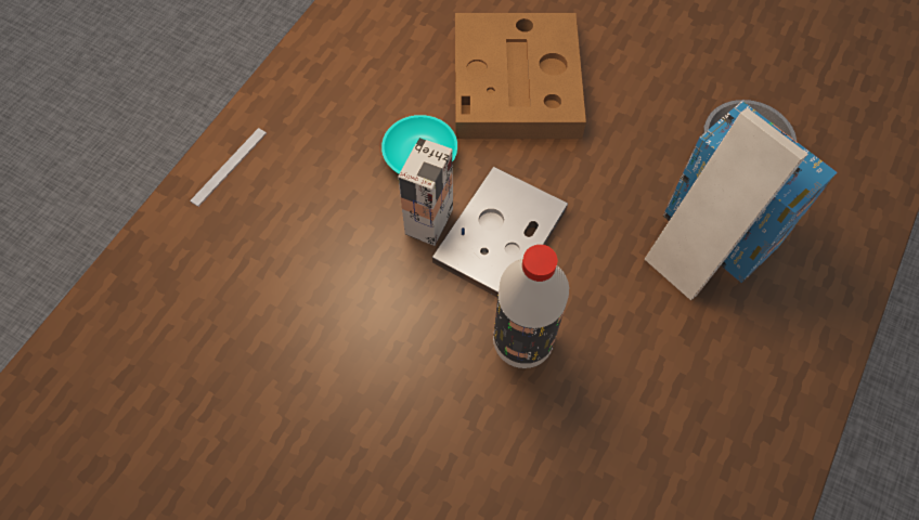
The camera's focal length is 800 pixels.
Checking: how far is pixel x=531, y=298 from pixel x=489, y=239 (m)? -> 0.198
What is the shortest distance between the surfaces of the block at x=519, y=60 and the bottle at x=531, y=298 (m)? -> 0.230
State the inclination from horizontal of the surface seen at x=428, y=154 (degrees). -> 0
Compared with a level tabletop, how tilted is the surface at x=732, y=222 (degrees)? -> 73
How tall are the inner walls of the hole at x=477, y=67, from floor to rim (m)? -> 0.004
